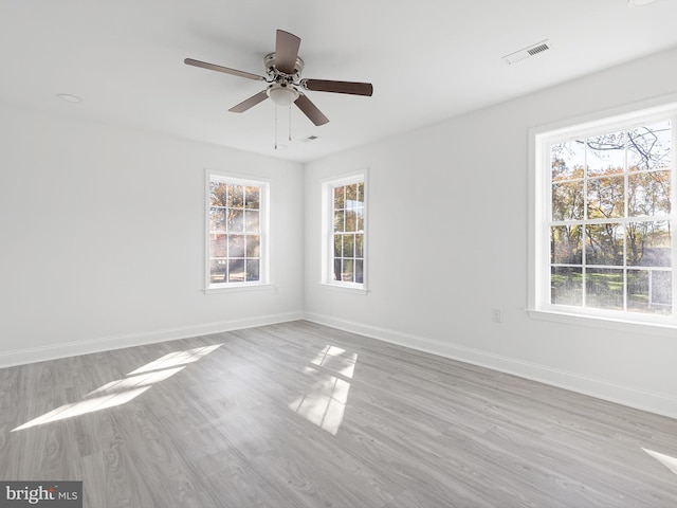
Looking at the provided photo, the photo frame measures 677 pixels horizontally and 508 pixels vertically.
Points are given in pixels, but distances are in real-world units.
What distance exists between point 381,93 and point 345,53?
2.62 ft

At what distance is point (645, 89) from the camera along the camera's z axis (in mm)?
2896

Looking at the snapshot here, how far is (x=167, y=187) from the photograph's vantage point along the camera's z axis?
16.2ft

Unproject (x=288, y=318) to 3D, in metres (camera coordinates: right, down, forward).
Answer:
(-0.87, 1.11, 6.23)

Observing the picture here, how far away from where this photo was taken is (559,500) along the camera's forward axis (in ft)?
6.07

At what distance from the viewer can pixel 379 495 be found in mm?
1875

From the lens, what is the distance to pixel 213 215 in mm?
5492

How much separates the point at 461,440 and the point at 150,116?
4485 millimetres

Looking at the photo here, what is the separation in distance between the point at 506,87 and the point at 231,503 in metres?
3.87

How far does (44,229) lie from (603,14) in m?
5.50

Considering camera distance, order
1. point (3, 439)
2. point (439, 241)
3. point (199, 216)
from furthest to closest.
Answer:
point (199, 216), point (439, 241), point (3, 439)

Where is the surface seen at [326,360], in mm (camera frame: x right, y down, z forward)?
(-137, 1201, 4074)

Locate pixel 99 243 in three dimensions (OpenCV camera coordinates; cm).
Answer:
(-294, -12, 444)

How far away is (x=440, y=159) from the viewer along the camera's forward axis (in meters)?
4.34

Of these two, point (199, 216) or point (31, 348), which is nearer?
point (31, 348)

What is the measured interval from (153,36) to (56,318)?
337 cm

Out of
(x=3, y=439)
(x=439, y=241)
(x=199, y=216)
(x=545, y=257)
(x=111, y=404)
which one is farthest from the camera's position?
(x=199, y=216)

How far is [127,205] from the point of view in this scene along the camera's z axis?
4617mm

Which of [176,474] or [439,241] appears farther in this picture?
[439,241]

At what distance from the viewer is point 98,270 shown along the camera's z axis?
14.5 ft

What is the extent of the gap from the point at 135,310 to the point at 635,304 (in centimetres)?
542

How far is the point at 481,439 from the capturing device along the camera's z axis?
2.42 meters

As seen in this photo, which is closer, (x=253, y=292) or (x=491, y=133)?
(x=491, y=133)
